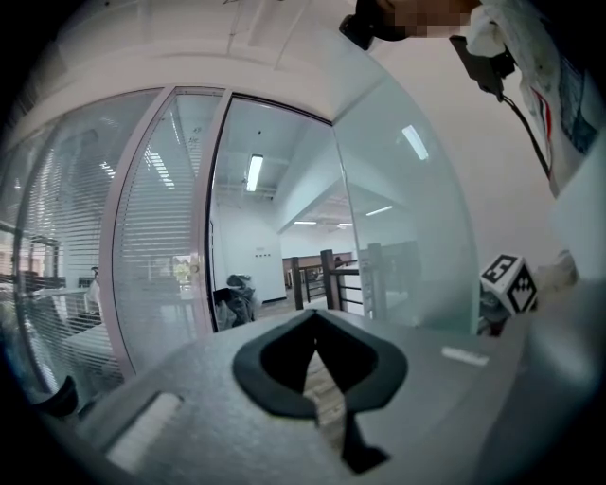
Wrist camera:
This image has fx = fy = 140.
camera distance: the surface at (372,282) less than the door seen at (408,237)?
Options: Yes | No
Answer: No
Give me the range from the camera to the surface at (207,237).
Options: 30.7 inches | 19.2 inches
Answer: 19.2 inches
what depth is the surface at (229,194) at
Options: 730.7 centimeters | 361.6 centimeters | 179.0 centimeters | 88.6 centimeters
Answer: 361.6 centimeters
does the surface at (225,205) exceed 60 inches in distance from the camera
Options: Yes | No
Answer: Yes
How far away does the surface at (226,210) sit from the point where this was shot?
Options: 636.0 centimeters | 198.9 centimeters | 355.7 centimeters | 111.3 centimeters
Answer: 355.7 centimeters
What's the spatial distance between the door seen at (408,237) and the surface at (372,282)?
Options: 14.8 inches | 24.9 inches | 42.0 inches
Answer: 14.8 inches
